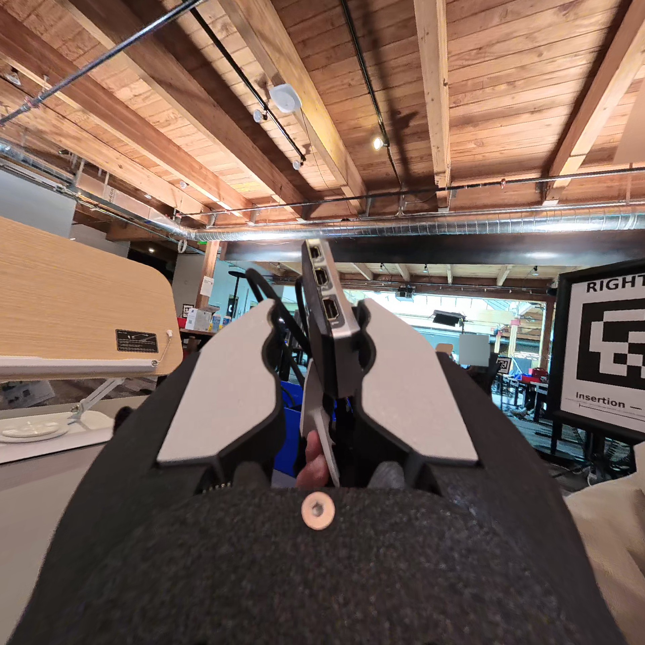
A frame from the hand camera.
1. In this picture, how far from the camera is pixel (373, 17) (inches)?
About 83.0 inches.
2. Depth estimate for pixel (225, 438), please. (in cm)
About 6.5 centimetres.
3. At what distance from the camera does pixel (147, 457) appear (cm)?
About 6.1 centimetres.
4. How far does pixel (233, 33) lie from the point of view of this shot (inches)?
About 94.5 inches.
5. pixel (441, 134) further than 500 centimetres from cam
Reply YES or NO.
NO.
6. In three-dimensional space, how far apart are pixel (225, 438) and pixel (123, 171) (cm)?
About 616.0 centimetres.
